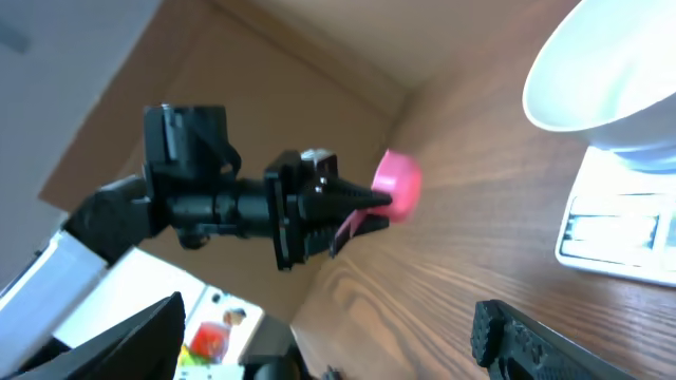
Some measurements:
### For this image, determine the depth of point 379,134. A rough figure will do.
I'd say 1.04 m.

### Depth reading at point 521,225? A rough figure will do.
That's 0.38 m.

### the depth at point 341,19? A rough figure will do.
0.92 m from the camera.

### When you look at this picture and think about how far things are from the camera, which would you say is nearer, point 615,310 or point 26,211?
Closer: point 615,310

